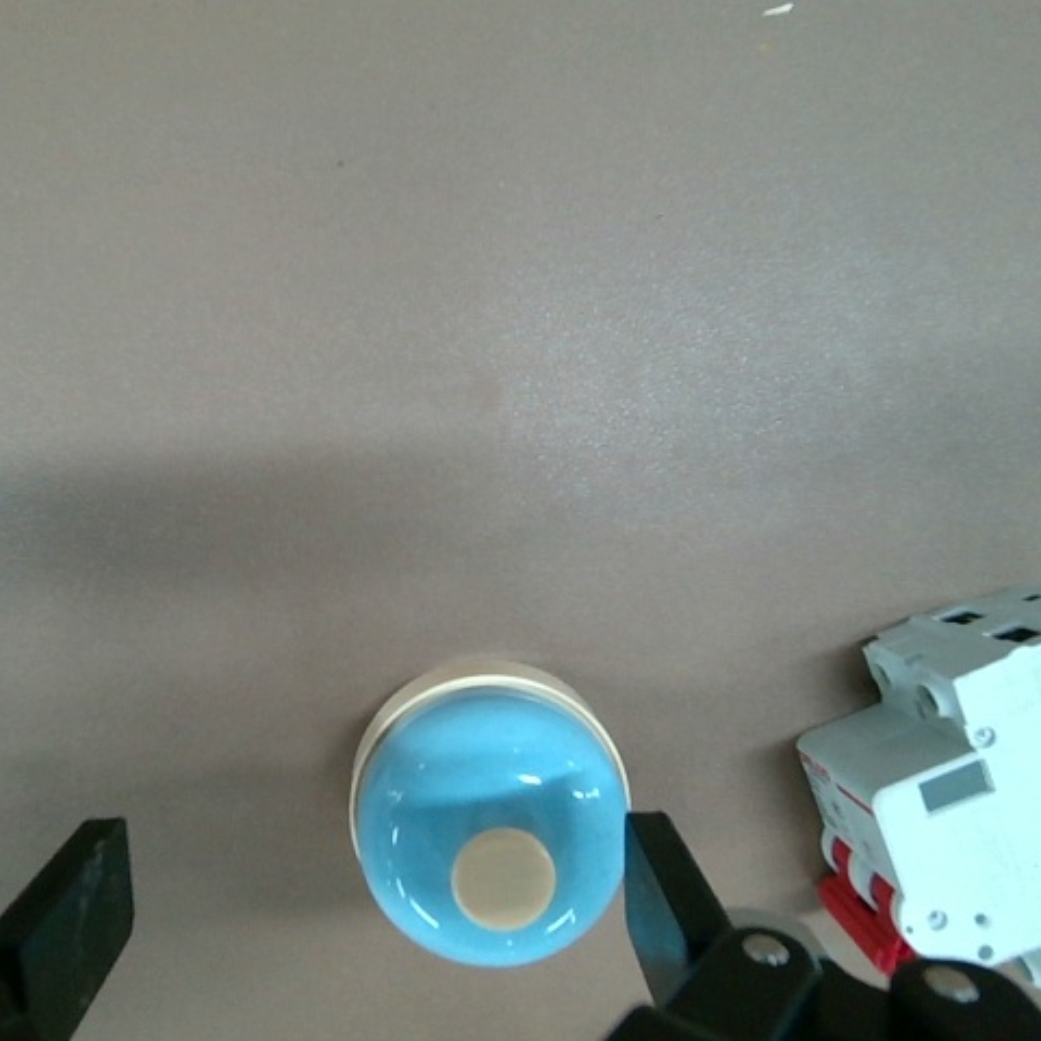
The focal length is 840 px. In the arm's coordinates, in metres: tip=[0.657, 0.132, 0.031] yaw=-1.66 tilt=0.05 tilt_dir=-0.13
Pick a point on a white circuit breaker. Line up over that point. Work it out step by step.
White circuit breaker: pixel (972, 803)
Going straight down, the gripper lands at: (377, 824)
Offset right in the image ≈ 0.119 m
Offset up in the image ≈ 0.003 m
Image right, in the arm's axes = (cos(yaw), sin(yaw)) = (cos(-1.66), sin(-1.66)) = (-0.089, -0.996)
Image up, in the arm's axes = (-sin(yaw), cos(yaw)) = (0.996, -0.089)
Move = offset right × image right + offset up × image up = 0.119 × (-0.089, -0.996) + 0.003 × (0.996, -0.089) = (-0.008, -0.119) m
Goal = tip + move = (0.657, 0.132) + (-0.008, -0.119) = (0.649, 0.013) m
Distance to move = √((-0.008)² + (-0.119)²) = 0.119 m
Lined up before the move (within 0.02 m)? 0.119 ≥ 0.02, so no
